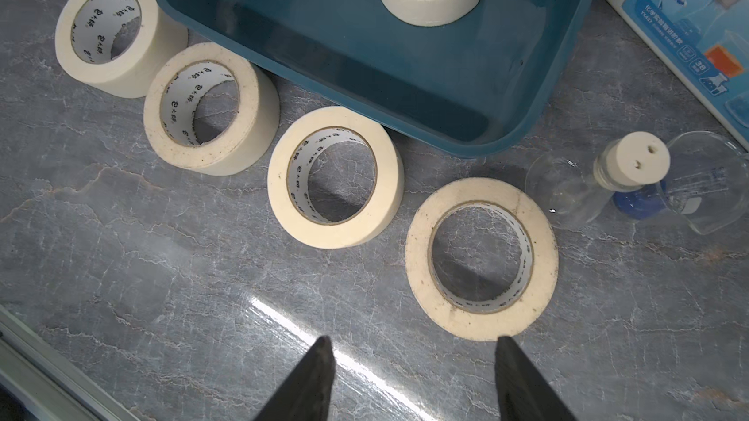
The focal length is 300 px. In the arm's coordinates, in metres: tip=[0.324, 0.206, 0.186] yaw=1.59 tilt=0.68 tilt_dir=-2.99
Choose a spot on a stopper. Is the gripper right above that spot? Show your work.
Stopper: pixel (632, 162)
Spot straight below the gripper: (431, 294)
Gap right in the picture ≈ 0.107 m
Gap up in the picture ≈ 0.072 m
Picture right, in the arm's axes = (cos(yaw), sin(yaw)) = (cos(1.59), sin(1.59)) = (-0.019, 1.000)
Picture up, in the arm's axes = (-sin(yaw), cos(yaw)) = (-1.000, -0.019)
Move = gap right × picture right + gap up × picture up = 0.107 × (-0.019, 1.000) + 0.072 × (-1.000, -0.019) = (-0.074, 0.106) m
Target = tip + move = (0.324, 0.206) + (-0.074, 0.106) = (0.250, 0.312) m
Distance to move = √((-0.074)² + 0.106²) = 0.129 m
Lined up (within 0.02 m)? 0.129 ≥ 0.02, so no
